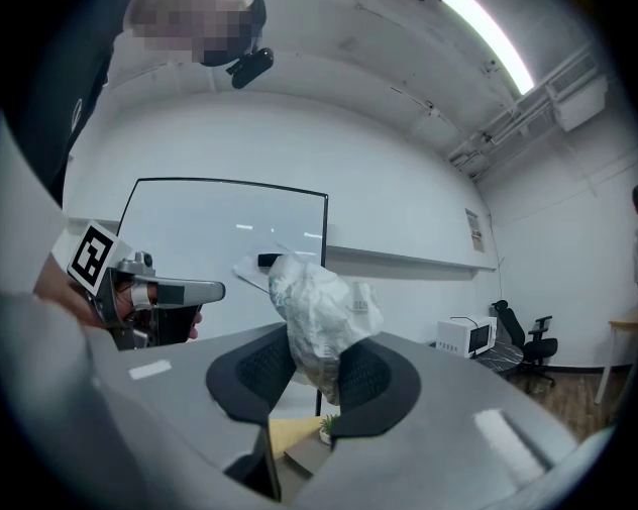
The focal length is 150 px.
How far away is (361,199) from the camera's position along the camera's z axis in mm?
1102

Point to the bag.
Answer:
(319, 313)

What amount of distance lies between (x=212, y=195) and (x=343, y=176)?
922 millimetres

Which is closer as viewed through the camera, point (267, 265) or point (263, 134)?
point (267, 265)

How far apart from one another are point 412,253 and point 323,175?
92.9 centimetres

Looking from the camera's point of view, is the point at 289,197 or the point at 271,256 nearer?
the point at 271,256

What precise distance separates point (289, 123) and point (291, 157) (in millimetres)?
466

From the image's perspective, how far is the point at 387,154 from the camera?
1.355 m

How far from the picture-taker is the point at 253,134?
100.3cm

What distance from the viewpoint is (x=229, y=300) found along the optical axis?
0.591 metres

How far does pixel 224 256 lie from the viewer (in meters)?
0.621

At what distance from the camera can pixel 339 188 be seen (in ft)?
3.517

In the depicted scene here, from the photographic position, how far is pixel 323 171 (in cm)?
107.3

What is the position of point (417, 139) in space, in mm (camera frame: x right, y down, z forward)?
(1409, -1651, 1646)

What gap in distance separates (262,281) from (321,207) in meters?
0.473

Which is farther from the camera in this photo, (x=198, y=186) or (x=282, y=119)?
(x=282, y=119)

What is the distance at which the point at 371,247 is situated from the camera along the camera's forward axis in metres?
1.022

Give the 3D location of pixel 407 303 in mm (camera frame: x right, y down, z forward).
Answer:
(762, 420, 1177)
